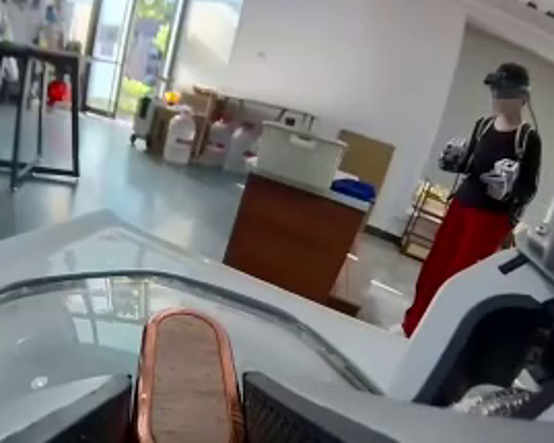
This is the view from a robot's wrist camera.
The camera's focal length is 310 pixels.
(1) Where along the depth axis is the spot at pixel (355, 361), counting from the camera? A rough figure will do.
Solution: 245 mm
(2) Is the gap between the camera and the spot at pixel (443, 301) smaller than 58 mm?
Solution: no
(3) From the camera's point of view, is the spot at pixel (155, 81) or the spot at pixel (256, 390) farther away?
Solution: the spot at pixel (155, 81)
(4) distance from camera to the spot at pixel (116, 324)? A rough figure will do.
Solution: 191 mm
